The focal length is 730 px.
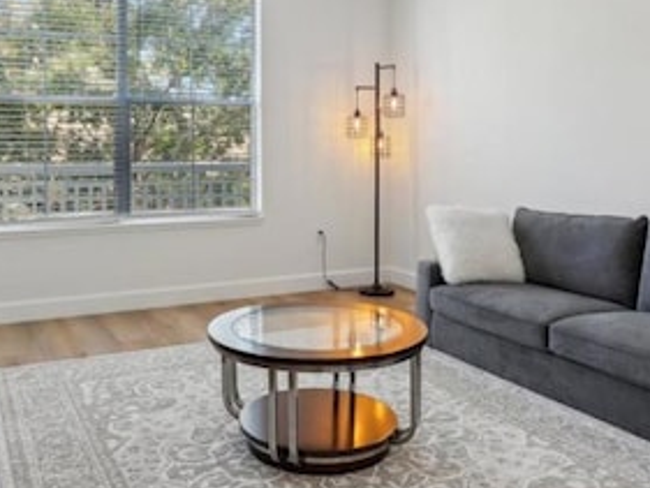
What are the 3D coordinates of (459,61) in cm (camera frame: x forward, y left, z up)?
(530, -97, 135)

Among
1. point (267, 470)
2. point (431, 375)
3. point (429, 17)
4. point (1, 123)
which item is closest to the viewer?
point (267, 470)

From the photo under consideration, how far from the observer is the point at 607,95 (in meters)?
4.24

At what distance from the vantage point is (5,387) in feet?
11.9

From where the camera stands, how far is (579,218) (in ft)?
13.6

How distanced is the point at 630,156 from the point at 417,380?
208 cm

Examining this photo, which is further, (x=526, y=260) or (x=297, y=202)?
(x=297, y=202)

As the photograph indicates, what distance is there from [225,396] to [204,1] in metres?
3.34

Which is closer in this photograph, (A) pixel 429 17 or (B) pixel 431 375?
(B) pixel 431 375

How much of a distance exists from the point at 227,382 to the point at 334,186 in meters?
3.10

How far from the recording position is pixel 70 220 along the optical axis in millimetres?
5008

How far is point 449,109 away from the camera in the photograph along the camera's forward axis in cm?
543

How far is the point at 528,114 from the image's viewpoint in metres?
4.78

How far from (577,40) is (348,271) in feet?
8.64

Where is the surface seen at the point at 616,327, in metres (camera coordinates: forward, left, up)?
(3.30, -1.24, -0.34)

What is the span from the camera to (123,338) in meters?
4.49

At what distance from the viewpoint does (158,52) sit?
5.18 meters

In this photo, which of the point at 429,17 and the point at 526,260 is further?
the point at 429,17

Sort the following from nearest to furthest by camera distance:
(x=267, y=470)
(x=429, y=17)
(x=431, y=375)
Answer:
(x=267, y=470), (x=431, y=375), (x=429, y=17)

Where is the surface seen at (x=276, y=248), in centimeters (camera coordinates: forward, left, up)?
(576, 39, -2)

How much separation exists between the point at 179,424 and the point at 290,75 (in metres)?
3.22

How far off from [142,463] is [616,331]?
202 centimetres

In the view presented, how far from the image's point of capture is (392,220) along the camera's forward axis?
6.16 metres
